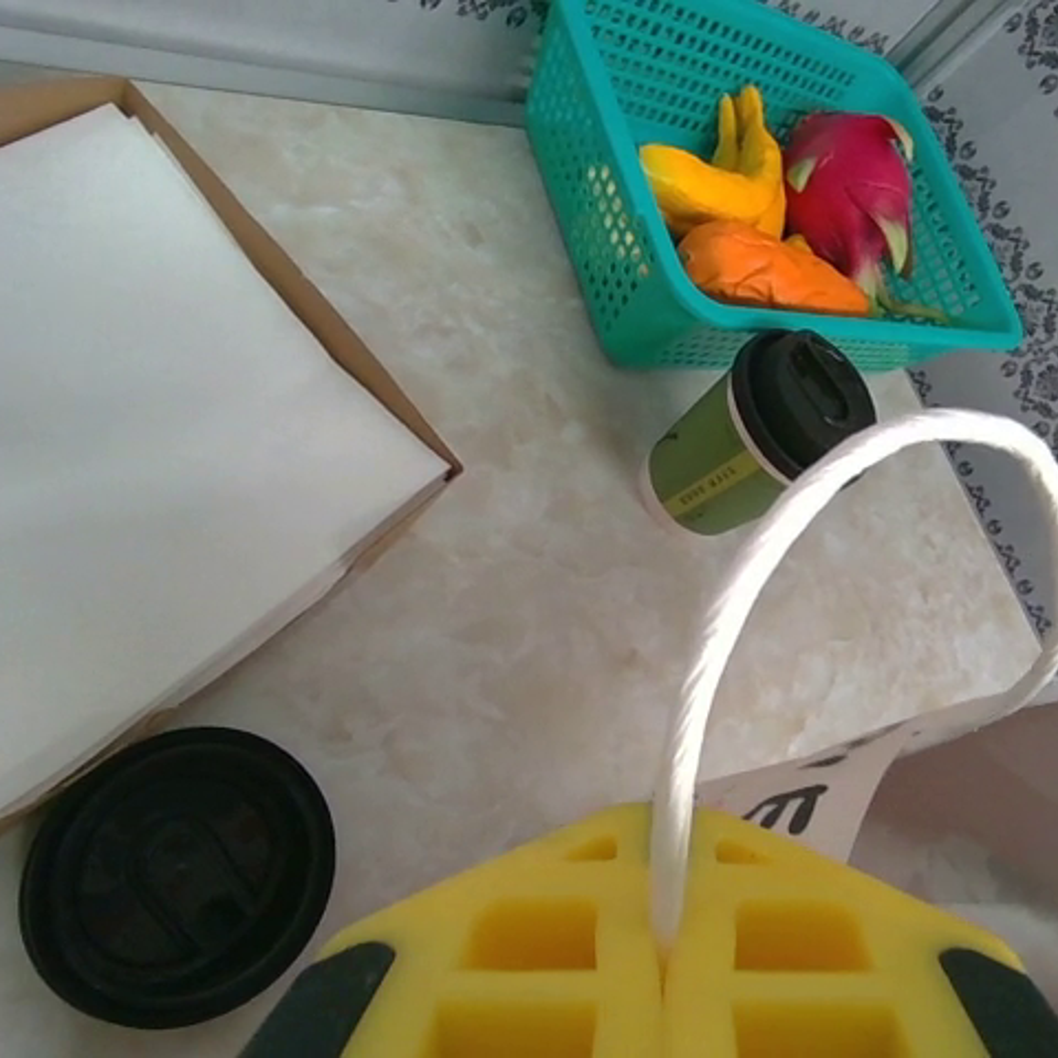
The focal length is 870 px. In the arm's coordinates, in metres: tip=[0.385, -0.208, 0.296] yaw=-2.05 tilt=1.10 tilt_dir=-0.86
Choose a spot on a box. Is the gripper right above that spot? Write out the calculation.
Box: pixel (5, 115)
Going straight down, the gripper lands at: (189, 966)
Offset right in the picture ≈ -0.141 m
Offset up in the picture ≈ 0.277 m
Picture right, in the arm's axes = (cos(yaw), sin(yaw)) = (cos(-2.05), sin(-2.05)) = (-0.461, -0.887)
Picture up, in the arm's axes = (-sin(yaw), cos(yaw)) = (0.887, -0.461)
Move = offset right × picture right + offset up × picture up = -0.141 × (-0.461, -0.887) + 0.277 × (0.887, -0.461) = (0.311, -0.003) m
Goal = tip + move = (0.385, -0.208) + (0.311, -0.003) = (0.696, -0.211) m
Length of the move = √(0.311² + (-0.003)²) = 0.311 m
Lined up (within 0.02 m)? 0.311 ≥ 0.02, so no
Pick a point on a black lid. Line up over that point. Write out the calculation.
Black lid: pixel (177, 876)
Going straight down, the gripper lands at: (189, 966)
Offset right in the picture ≈ -0.009 m
Offset up in the picture ≈ 0.027 m
Picture right, in the arm's axes = (cos(yaw), sin(yaw)) = (cos(-2.05), sin(-2.05)) = (-0.461, -0.887)
Picture up, in the arm's axes = (-sin(yaw), cos(yaw)) = (0.887, -0.461)
Move = offset right × picture right + offset up × picture up = -0.009 × (-0.461, -0.887) + 0.027 × (0.887, -0.461) = (0.028, -0.004) m
Goal = tip + move = (0.385, -0.208) + (0.028, -0.004) = (0.413, -0.212) m
Length of the move = √(0.028² + (-0.004)²) = 0.028 m
Already lined up (within 0.02 m)? 0.028 ≥ 0.02, so no
